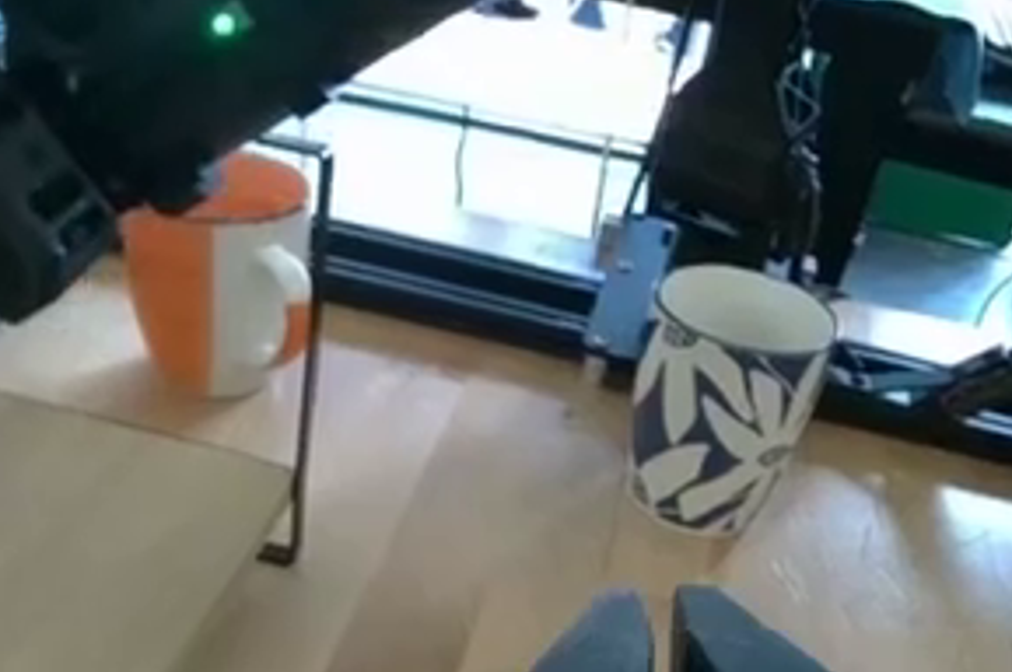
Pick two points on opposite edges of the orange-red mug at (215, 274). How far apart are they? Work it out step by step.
True size: about 8.6 cm
Edge pixels: (127, 274), (309, 274)
Apparent size = 309 - 127 = 182 px
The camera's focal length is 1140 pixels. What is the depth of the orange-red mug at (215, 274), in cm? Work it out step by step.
Distance from the camera = focal length * true size / apparent size = 1140 * 8.6 / 182 = 53.9 cm
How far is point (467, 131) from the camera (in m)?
2.94
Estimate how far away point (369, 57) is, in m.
0.28
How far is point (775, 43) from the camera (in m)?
0.55
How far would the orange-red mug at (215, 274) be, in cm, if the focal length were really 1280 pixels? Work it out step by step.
Distance from the camera = focal length * true size / apparent size = 1280 * 8.6 / 182 = 60.5 cm
